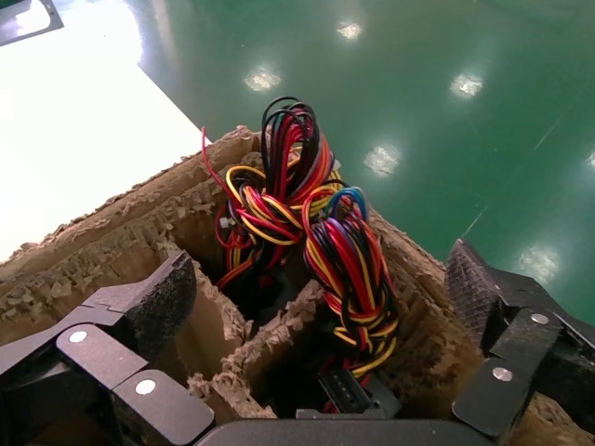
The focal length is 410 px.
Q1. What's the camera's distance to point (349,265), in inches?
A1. around 6.8 in

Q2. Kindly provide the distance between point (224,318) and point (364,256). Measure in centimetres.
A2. around 7.6 cm

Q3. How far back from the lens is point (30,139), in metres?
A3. around 0.599 m

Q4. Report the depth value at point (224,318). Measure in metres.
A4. around 0.198 m

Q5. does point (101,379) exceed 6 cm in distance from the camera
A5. yep

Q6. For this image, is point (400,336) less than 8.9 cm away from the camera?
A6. nope

